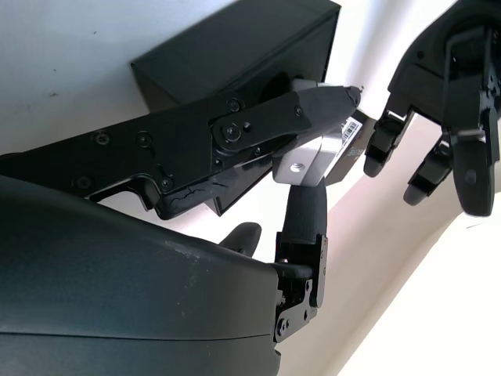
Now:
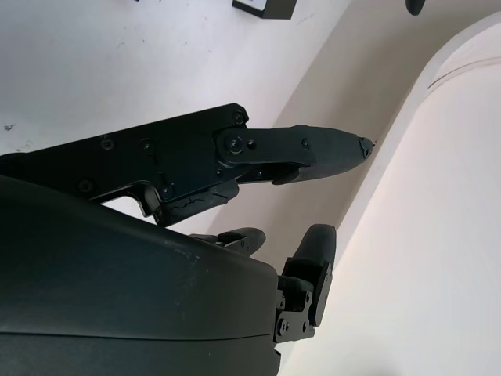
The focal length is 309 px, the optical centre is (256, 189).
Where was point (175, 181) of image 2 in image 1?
on the gripper
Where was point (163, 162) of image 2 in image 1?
on the gripper
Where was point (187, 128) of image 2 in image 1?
on the gripper
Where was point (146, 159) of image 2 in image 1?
on the gripper
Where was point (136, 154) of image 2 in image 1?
on the gripper
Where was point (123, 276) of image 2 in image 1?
on the gripper
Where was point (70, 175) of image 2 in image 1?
on the gripper
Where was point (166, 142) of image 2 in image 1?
on the gripper
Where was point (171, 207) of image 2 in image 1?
on the gripper
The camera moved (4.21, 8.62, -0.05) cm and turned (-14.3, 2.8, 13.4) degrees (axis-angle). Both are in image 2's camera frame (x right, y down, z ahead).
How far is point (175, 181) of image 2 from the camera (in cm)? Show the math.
In image 1: it moves with the camera, so can't triangulate
Estimated depth: about 8.1 cm
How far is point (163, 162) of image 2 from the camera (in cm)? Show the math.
In image 1: it moves with the camera, so can't triangulate
Estimated depth: about 8.0 cm
